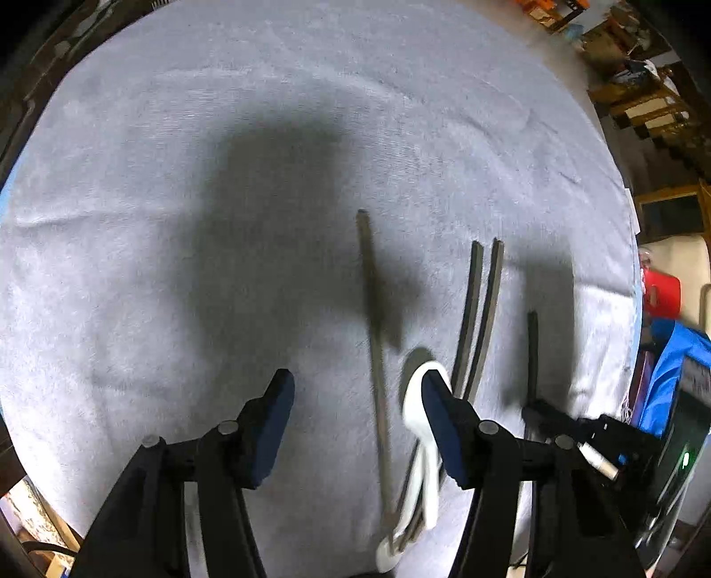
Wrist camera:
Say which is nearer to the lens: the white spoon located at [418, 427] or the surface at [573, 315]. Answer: That would be the white spoon located at [418, 427].
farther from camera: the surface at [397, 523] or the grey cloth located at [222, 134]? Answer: The more distant is the surface at [397, 523].
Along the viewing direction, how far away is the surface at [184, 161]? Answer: Approximately 13.3 cm.
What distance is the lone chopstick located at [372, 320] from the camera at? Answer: Looks like 16.4 cm.
